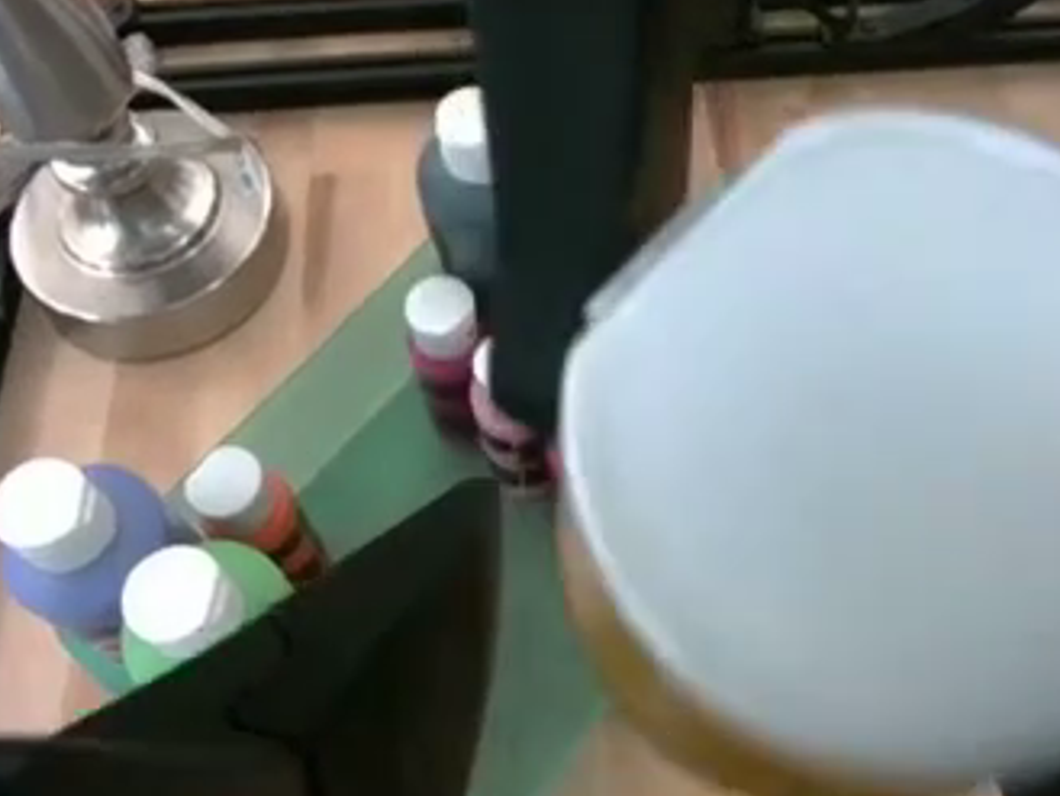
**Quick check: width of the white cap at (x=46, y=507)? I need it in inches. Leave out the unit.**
1.3

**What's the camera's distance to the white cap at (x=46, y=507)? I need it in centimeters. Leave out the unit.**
29.2

